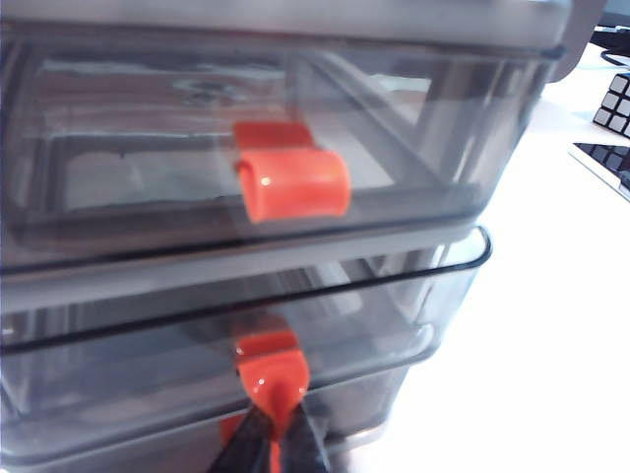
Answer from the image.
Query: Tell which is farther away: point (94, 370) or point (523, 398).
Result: Point (523, 398)
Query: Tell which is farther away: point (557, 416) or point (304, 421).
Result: Point (557, 416)
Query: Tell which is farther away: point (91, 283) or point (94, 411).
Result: Point (94, 411)
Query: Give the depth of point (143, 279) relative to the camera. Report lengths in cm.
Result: Approx. 8.6 cm
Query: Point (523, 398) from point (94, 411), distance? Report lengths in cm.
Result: Approx. 17.6 cm
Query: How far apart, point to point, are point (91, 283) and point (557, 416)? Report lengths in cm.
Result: Approx. 19.8 cm
